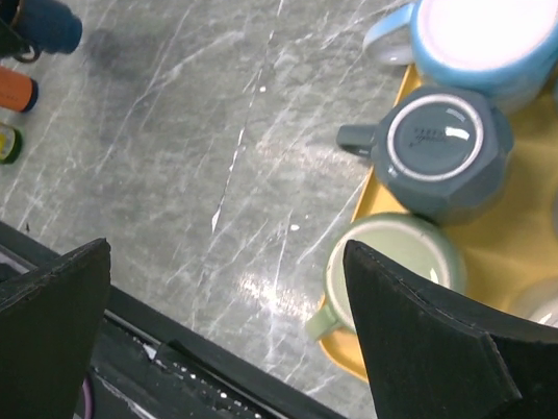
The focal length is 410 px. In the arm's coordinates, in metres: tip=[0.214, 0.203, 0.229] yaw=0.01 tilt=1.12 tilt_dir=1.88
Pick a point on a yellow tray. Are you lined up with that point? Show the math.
Yellow tray: pixel (509, 247)
Where the gripper would land if lowered vertically: (378, 258)
Offset right in the picture ≈ 0.091 m
Offset up in the picture ≈ 0.007 m
Picture right, in the arm's axes = (cos(yaw), sin(yaw)) = (cos(0.01), sin(0.01)) = (1.000, 0.010)
Picture up, in the arm's axes = (-sin(yaw), cos(yaw)) = (-0.010, 1.000)
Move = offset right × picture right + offset up × picture up = 0.091 × (1.000, 0.010) + 0.007 × (-0.010, 1.000) = (0.091, 0.008) m
Goal = tip + move = (0.214, 0.203) + (0.091, 0.008) = (0.305, 0.211) m
Length of the move = √(0.091² + 0.008²) = 0.091 m
Lined up (within 0.02 m)? 0.091 ≥ 0.02, so no
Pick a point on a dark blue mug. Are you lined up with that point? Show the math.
Dark blue mug: pixel (42, 19)
Where the gripper would land if lowered vertically: (378, 258)
Offset right in the picture ≈ -0.337 m
Offset up in the picture ≈ 0.272 m
Picture right, in the arm's axes = (cos(yaw), sin(yaw)) = (cos(0.01), sin(0.01)) = (1.000, 0.010)
Picture up, in the arm's axes = (-sin(yaw), cos(yaw)) = (-0.010, 1.000)
Move = offset right × picture right + offset up × picture up = -0.337 × (1.000, 0.010) + 0.272 × (-0.010, 1.000) = (-0.340, 0.269) m
Goal = tip + move = (0.214, 0.203) + (-0.340, 0.269) = (-0.126, 0.472) m
Length of the move = √((-0.340)² + 0.269²) = 0.434 m
Lined up (within 0.02 m)? 0.434 ≥ 0.02, so no
